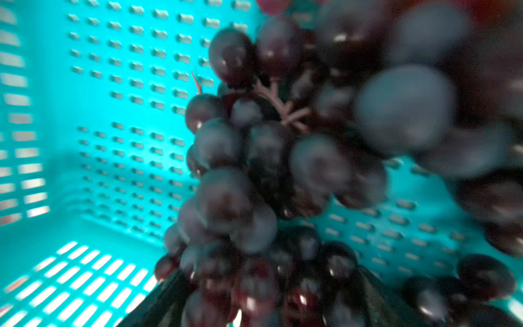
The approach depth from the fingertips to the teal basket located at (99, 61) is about 6.7 centimeters.
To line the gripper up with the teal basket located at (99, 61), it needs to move 10.3 centimeters to the left.
